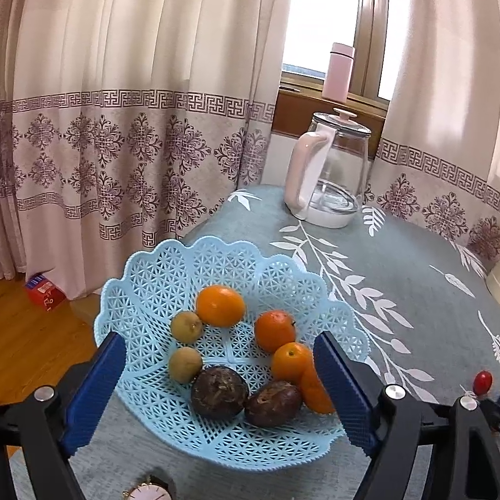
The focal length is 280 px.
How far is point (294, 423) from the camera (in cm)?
17.8
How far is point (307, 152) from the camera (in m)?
0.38
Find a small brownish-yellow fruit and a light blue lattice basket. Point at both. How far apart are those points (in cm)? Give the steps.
Small brownish-yellow fruit: at (186, 361), depth ≈ 19.6 cm
Light blue lattice basket: at (160, 285), depth ≈ 25.1 cm
Difference in the image plane ≈ 5.9 cm
Depth difference = 25.1 - 19.6 = 5.5 cm
Total distance = √(difference in the image plane² + depth difference²) = √(5.9² + 5.5²) = 8.1 cm
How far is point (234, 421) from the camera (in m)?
0.18
